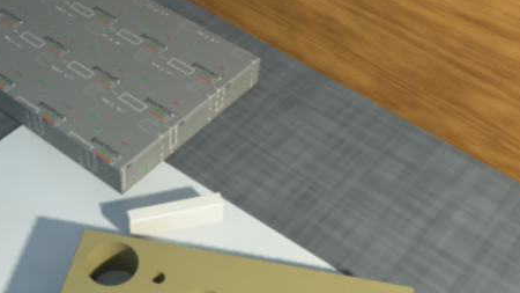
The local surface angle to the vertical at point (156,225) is 0 degrees.
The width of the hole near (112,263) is 29 mm.
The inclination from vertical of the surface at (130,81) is 90 degrees.
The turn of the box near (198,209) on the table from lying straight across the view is 19 degrees.
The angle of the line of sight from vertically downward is 44 degrees.
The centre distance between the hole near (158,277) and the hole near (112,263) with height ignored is 27 mm.
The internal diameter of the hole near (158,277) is 7 mm.
